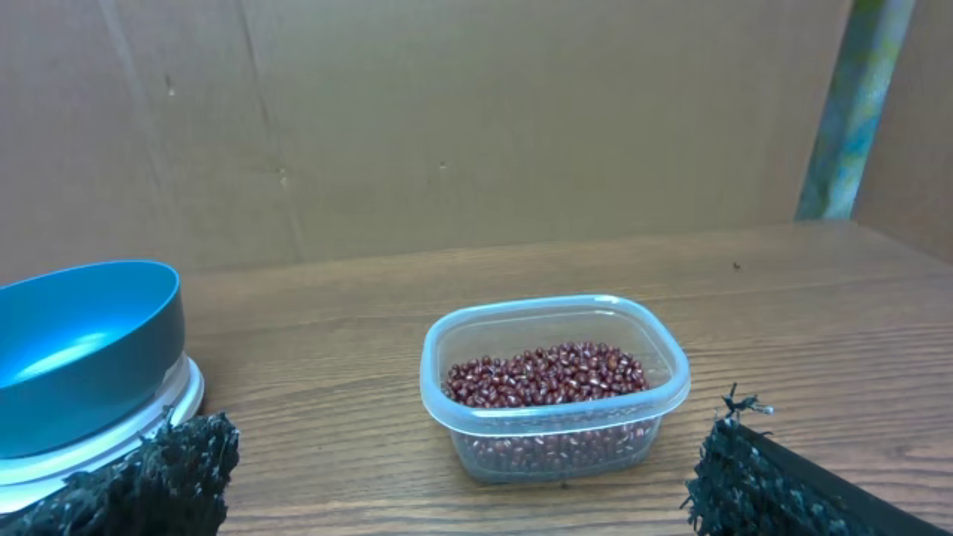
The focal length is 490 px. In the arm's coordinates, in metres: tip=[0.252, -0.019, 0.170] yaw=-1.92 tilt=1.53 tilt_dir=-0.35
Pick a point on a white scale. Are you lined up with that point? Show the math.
White scale: pixel (32, 474)
Spot straight below the gripper: below the picture
Error right in the picture ~ -0.274 m
Error up in the picture ~ 0.131 m
Picture right, in the arm's axes = (cos(yaw), sin(yaw)) = (cos(-1.92), sin(-1.92)) = (-0.342, -0.940)
Picture up, in the arm's axes = (-sin(yaw), cos(yaw)) = (0.940, -0.342)
Move = error right * picture right + error up * picture up = -0.274 * (-0.342, -0.940) + 0.131 * (0.940, -0.342) = (0.217, 0.213) m
New position = tip + move = (0.252, -0.019) + (0.217, 0.213) = (0.469, 0.194) m
Distance to move = sqrt(0.217**2 + 0.213**2) = 0.304 m
Lined up (within 0.02 m)? 0.304 >= 0.02, so no
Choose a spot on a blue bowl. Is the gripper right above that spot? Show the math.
Blue bowl: pixel (91, 317)
Spot straight below the gripper: below the picture
Error right in the picture ~ -0.320 m
Error up in the picture ~ 0.259 m
Picture right, in the arm's axes = (cos(yaw), sin(yaw)) = (cos(-1.92), sin(-1.92)) = (-0.342, -0.940)
Picture up, in the arm's axes = (-sin(yaw), cos(yaw)) = (0.940, -0.342)
Move = error right * picture right + error up * picture up = -0.320 * (-0.342, -0.940) + 0.259 * (0.940, -0.342) = (0.353, 0.212) m
New position = tip + move = (0.252, -0.019) + (0.353, 0.212) = (0.605, 0.193) m
Distance to move = sqrt(0.353**2 + 0.212**2) = 0.412 m
Lined up (within 0.02 m)? 0.412 >= 0.02, so no
